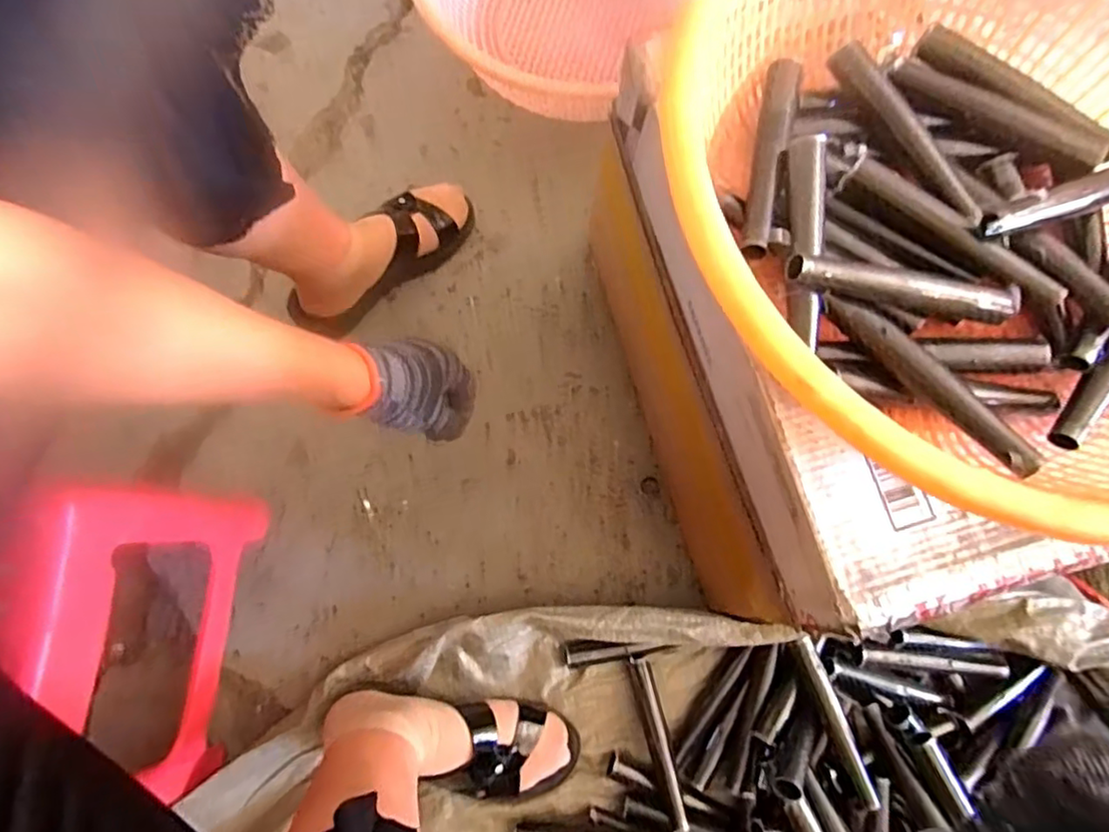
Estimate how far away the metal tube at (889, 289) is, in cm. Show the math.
Edges: (786, 270), (1019, 309)
Physical size ≈ 14.3 cm
Size in the image = √((1019 − 786)² + (309 − 270)²) = 236 px
Focal length ≈ 620 px
Depth = focal length × physical size ÷ size in the image = 620 × 14.3 ÷ 236 = 37.6 cm
